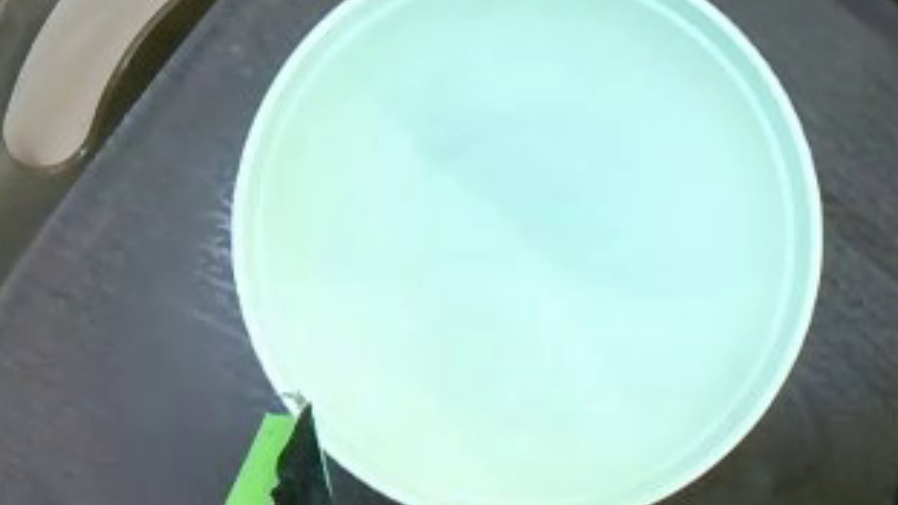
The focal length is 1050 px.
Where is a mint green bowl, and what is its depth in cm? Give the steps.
Location: (532, 212)
Endpoints: (341, 7), (716, 461)
Size in the image = sqrt((716 - 341)**2 + (461 - 7)**2) = 589 px
Real size ~ 11.2 cm
Depth = focal length * real size / size in the image = 1050 * 11.2 / 589 = 20.0 cm
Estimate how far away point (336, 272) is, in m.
0.199
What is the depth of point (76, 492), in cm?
22.2
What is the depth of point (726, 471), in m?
0.243
